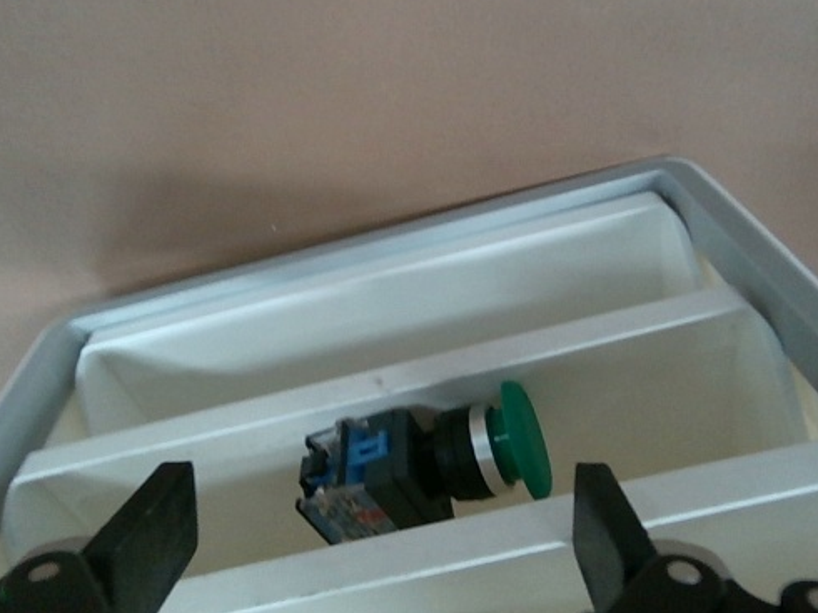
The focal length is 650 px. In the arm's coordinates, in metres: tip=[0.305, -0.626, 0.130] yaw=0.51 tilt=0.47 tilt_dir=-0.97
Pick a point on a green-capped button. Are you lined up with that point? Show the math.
Green-capped button: at (428, 456)
Going straight down, the gripper lands at: (385, 260)
Error right in the picture ≈ 0.012 m
Error up in the picture ≈ -0.021 m
Picture right, in the arm's axes = (cos(yaw), sin(yaw)) = (cos(0.51), sin(0.51)) = (0.873, 0.488)
Picture up, in the arm's axes = (-sin(yaw), cos(yaw)) = (-0.488, 0.873)
Move = error right × picture right + error up × picture up = 0.012 × (0.873, 0.488) + (-0.021) × (-0.488, 0.873) = (0.021, -0.012) m
Goal = tip + move = (0.305, -0.626) + (0.021, -0.012) = (0.326, -0.638) m
Distance to move = √(0.021² + (-0.012)²) = 0.024 m
Lined up (within 0.02 m)? 0.024 ≥ 0.02, so no
